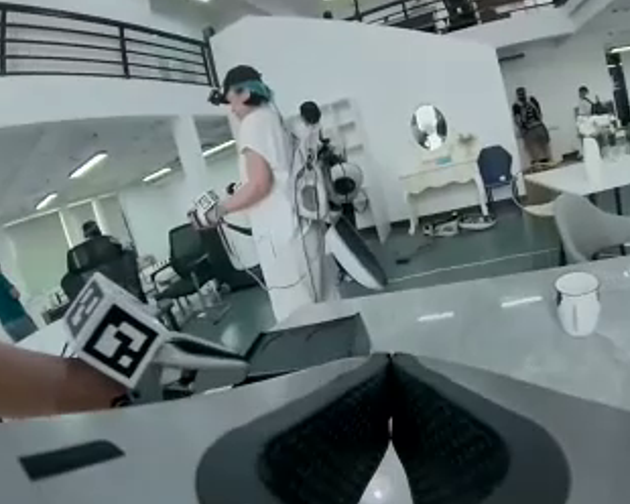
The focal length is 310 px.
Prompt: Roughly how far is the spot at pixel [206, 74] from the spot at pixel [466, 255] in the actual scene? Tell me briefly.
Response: About 14.9 ft.

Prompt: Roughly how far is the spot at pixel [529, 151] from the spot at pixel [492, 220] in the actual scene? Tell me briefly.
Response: About 9.2 ft.

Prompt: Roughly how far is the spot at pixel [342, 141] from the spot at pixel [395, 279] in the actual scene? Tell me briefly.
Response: About 6.7 ft.

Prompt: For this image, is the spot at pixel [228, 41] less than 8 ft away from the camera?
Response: nope

